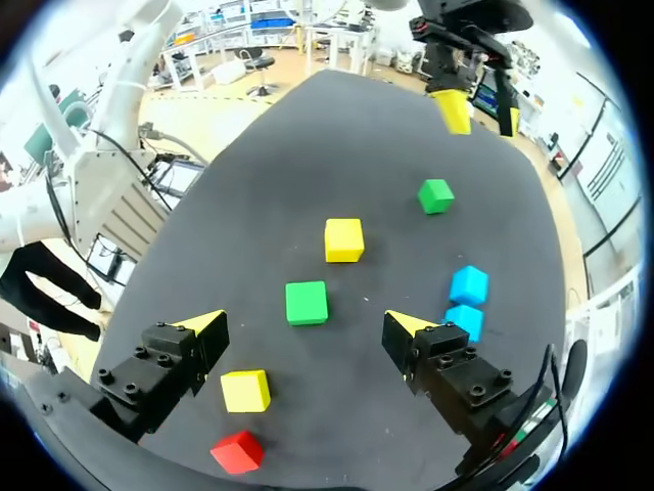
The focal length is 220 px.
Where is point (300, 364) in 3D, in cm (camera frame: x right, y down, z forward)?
(-1.0, 10.5, 15.9)

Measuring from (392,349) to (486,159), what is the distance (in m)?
0.437

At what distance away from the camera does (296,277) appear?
0.196m

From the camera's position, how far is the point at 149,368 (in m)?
0.045

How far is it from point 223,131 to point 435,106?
1.685 meters

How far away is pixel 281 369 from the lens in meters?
0.156

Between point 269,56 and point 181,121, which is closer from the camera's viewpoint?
point 269,56

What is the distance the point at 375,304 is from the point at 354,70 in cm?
292.9

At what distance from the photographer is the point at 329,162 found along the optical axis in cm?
26.8

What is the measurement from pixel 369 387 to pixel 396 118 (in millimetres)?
415

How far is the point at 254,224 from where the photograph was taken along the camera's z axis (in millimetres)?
221

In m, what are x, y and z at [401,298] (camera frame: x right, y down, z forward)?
(0.083, 0.056, 0.188)

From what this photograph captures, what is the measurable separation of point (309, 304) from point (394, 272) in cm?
9.5

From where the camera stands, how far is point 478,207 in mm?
246

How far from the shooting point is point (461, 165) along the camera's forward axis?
0.939 ft

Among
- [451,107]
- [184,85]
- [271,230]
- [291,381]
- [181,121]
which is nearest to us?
[451,107]

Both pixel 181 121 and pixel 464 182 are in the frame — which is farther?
pixel 181 121

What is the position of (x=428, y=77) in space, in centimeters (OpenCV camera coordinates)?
(183.1, -256.1, 233.1)

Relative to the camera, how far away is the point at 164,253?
0.202 metres

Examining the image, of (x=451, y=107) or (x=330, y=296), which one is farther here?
(x=330, y=296)

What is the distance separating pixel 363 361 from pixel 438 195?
191 mm

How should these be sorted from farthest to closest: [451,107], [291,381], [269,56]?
[269,56] → [291,381] → [451,107]

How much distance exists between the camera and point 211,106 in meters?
1.819
